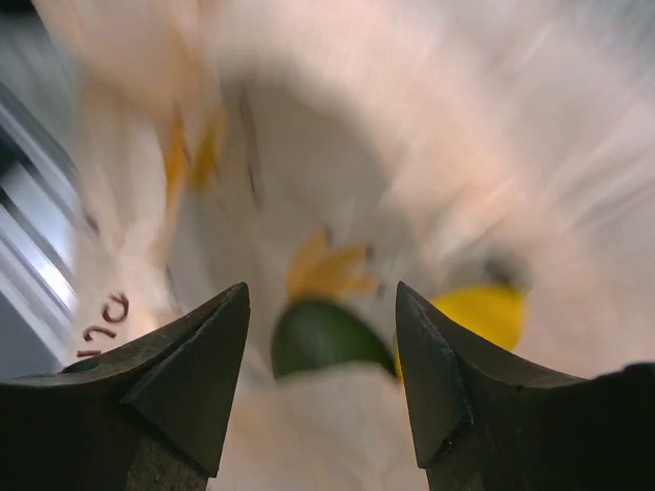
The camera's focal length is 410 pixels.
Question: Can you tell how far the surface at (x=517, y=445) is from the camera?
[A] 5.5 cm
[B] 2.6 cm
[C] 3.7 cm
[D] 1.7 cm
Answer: A

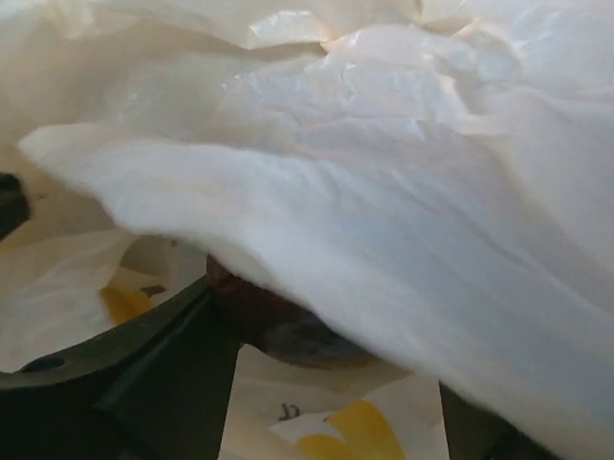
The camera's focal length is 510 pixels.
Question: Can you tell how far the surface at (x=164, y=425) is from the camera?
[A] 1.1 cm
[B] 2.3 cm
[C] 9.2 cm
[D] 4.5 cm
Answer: C

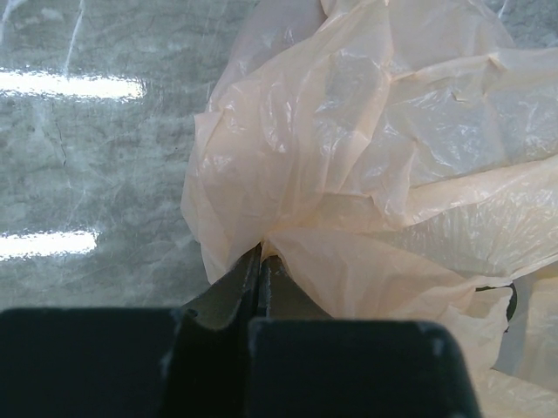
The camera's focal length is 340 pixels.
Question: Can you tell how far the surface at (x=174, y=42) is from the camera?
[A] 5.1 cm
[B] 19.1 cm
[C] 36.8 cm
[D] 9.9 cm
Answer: B

